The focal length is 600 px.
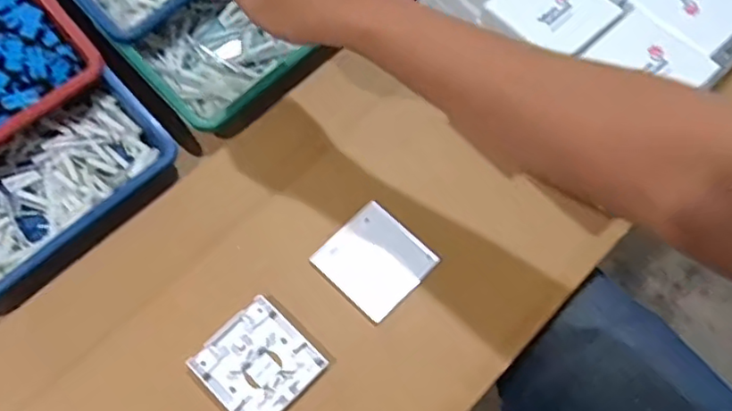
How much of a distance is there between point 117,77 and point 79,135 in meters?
0.066

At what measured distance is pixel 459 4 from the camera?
570 mm

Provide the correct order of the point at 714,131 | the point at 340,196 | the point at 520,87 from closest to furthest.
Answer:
1. the point at 714,131
2. the point at 520,87
3. the point at 340,196

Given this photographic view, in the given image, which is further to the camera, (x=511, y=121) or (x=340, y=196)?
(x=340, y=196)

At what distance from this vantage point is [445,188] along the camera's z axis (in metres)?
0.616

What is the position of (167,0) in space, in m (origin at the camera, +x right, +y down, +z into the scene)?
(-0.197, -0.201, 0.597)

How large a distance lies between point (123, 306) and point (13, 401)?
0.392 ft

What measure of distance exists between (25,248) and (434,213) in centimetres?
38.2

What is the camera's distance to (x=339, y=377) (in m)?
0.510

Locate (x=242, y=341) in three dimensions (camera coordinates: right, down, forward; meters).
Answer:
(-0.108, 0.119, 0.510)

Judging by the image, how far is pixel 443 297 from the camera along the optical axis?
59.6cm

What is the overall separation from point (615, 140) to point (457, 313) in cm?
26.8

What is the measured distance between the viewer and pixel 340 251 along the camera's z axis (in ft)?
1.822

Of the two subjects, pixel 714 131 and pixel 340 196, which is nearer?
pixel 714 131

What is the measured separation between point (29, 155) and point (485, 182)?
435mm

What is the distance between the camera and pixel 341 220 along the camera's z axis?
0.573 m

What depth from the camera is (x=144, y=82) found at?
0.577 metres

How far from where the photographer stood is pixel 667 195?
0.370 meters

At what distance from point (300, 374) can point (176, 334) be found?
0.131 metres

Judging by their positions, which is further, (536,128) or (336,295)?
(336,295)

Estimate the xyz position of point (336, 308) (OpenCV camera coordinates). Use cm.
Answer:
(-2.7, 9.4, 53.6)

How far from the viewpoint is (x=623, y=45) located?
522mm

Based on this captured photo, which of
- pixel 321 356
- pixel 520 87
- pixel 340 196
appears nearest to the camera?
pixel 520 87
